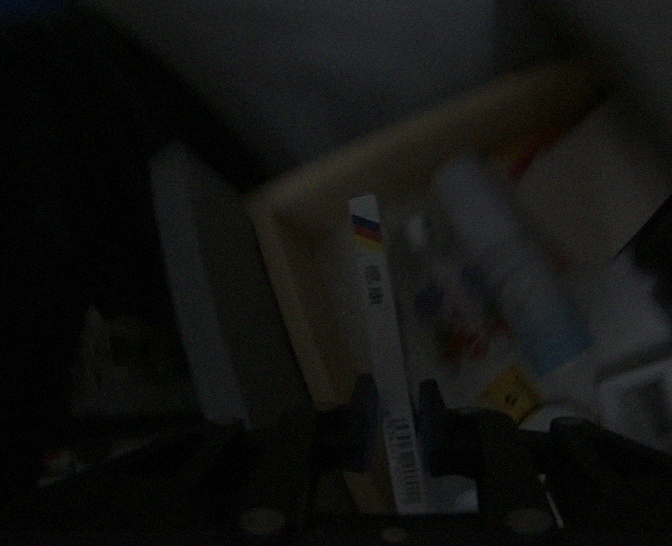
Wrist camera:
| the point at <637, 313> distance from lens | 21.1cm |
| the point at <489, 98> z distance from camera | 22.8cm |
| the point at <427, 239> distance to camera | 26.4cm |
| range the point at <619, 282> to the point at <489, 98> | 12.6cm |
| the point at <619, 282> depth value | 22.0cm |
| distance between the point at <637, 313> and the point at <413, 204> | 15.2cm |
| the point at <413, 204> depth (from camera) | 28.7cm |
